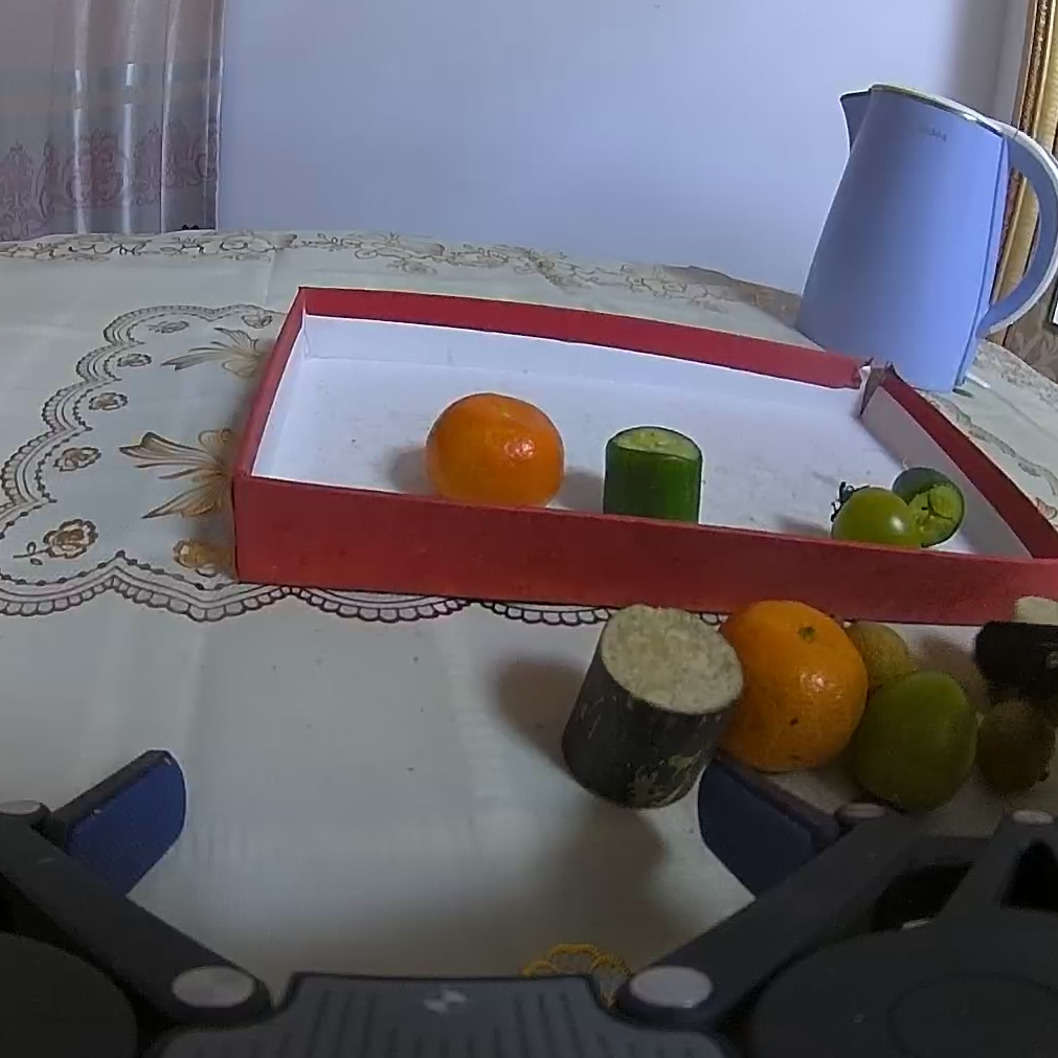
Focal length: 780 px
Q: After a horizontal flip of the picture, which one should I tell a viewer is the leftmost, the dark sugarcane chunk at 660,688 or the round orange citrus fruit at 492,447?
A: The dark sugarcane chunk
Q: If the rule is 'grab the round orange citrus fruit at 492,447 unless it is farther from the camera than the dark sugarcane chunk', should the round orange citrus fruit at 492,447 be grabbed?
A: No
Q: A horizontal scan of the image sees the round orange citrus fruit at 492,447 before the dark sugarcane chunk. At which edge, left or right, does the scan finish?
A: Right
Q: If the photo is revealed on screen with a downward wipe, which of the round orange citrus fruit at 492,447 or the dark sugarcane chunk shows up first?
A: The round orange citrus fruit
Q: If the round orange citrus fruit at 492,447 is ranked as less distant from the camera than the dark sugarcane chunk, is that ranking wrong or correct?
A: Wrong
